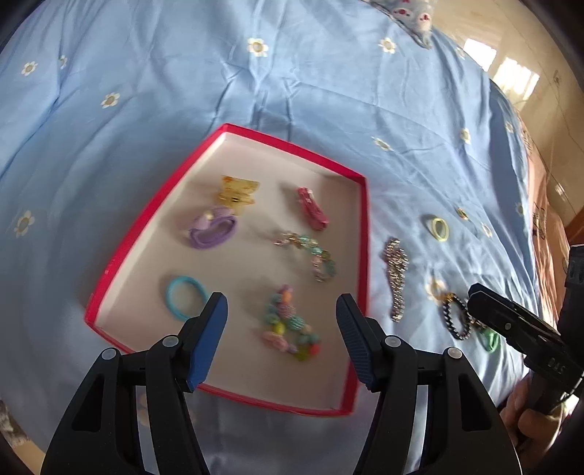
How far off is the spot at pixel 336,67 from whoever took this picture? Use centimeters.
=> 38.1 cm
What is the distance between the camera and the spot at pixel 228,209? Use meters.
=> 0.212 m
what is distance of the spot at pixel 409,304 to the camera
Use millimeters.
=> 221 mm
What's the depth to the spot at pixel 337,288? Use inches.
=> 8.4 in
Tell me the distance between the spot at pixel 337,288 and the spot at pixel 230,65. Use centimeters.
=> 44.3 cm
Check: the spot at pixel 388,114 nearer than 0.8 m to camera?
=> yes
